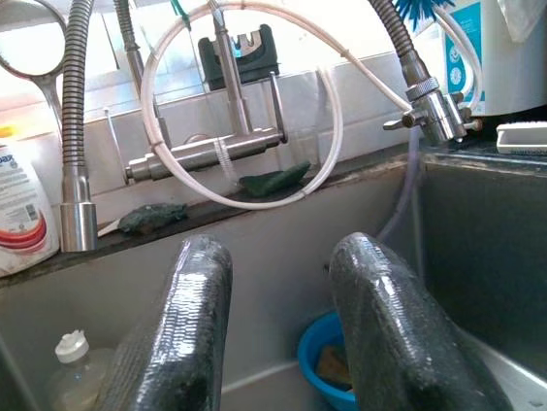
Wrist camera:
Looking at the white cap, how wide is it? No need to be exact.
0.03 metres
